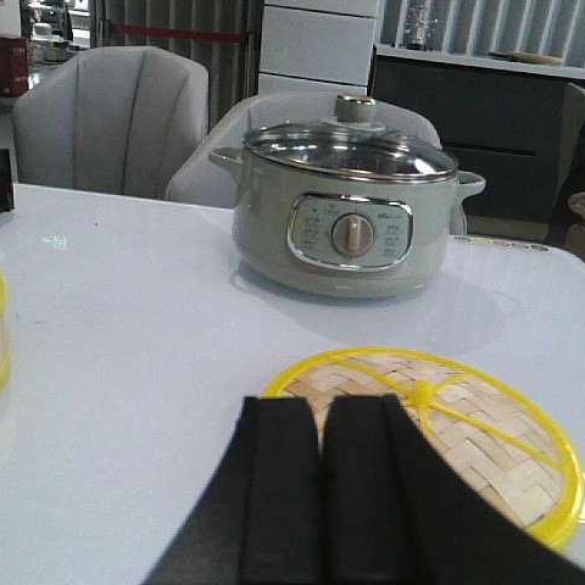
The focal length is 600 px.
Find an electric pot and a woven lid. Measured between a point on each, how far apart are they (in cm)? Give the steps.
Electric pot: at (349, 207), depth ≈ 56.3 cm
Woven lid: at (492, 435), depth ≈ 38.9 cm
Offset in the image plane ≈ 18.7 cm
Depth offset = 56.3 - 38.9 = 17.4 cm
Total distance = √(offset in the image plane² + depth offset²) = √(18.7² + 17.4²) = 25.5 cm
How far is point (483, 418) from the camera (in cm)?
40.3
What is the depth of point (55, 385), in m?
0.44
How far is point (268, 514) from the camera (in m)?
0.09
